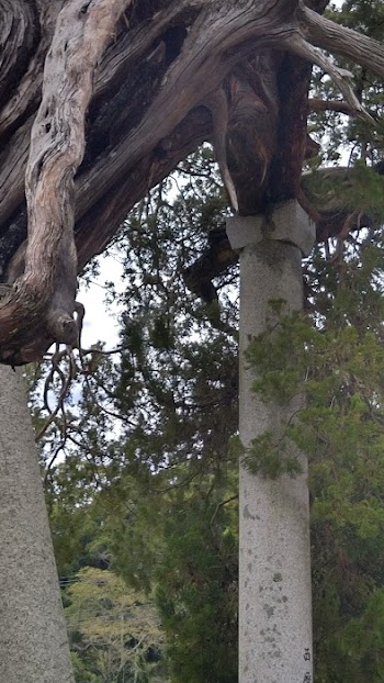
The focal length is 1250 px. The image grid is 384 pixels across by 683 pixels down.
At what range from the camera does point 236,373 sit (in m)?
8.29

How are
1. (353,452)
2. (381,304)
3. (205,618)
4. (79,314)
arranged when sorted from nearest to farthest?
1. (79,314)
2. (353,452)
3. (381,304)
4. (205,618)

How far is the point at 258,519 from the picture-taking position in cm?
629

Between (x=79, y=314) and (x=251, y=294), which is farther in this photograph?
(x=251, y=294)

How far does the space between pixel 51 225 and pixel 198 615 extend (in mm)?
4699

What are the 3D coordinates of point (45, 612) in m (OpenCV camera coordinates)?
(-0.63, 1.16, 5.45)

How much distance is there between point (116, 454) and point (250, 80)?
10.4ft

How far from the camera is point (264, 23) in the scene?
572 centimetres

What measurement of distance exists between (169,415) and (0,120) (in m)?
2.81

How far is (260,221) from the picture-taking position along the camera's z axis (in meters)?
6.84

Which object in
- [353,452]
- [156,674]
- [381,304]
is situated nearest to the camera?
[353,452]

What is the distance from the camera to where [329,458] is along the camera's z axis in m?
5.75

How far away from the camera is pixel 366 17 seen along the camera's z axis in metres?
7.56

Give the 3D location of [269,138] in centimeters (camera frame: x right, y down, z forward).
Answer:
(40, -104, 643)

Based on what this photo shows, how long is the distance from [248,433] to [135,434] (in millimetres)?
2051

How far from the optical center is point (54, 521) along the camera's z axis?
28.1ft

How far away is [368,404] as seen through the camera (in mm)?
5871

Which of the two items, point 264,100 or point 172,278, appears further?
point 172,278

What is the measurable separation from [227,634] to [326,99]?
136 inches

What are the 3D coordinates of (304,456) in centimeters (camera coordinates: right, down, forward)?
(55, 56, 631)

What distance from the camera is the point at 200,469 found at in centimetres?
848

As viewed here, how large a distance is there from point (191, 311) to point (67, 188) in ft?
13.7

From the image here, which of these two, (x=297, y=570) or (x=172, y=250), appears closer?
(x=297, y=570)
